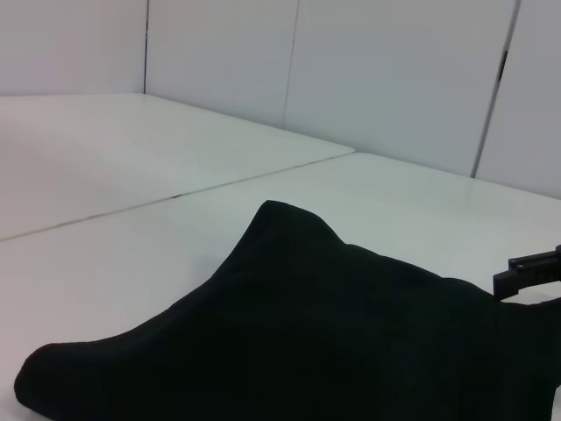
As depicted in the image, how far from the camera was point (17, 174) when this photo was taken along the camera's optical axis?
59.3 cm

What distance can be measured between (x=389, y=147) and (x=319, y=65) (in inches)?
7.95

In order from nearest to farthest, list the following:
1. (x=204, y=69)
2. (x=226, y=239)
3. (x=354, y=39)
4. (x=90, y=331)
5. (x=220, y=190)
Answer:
(x=90, y=331)
(x=226, y=239)
(x=220, y=190)
(x=354, y=39)
(x=204, y=69)

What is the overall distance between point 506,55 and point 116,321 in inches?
28.37

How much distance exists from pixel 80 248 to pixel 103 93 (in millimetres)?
794

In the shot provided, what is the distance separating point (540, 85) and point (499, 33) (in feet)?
0.326

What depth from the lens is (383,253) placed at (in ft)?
1.678

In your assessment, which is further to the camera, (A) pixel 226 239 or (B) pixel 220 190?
(B) pixel 220 190

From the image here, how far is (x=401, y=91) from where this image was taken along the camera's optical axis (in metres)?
0.912

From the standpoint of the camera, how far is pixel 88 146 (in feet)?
2.424

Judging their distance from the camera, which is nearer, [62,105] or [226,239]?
[226,239]

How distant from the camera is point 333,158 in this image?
2.902 ft

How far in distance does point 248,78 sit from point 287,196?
19.88 inches

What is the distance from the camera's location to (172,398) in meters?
0.264

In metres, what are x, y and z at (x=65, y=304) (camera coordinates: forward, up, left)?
(0.356, -0.060, 0.138)

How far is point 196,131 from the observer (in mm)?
926

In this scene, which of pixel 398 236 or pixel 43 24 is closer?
pixel 398 236

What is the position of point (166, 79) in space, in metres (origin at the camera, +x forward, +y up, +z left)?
(1.189, 0.298, 0.240)

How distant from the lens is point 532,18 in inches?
30.91

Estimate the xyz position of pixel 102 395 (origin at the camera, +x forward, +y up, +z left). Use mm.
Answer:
(260, -88, 83)

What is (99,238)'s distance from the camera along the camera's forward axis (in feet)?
1.524

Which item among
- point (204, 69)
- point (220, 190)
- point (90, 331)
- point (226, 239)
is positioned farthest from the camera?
point (204, 69)

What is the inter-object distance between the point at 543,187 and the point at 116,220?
64.6 centimetres
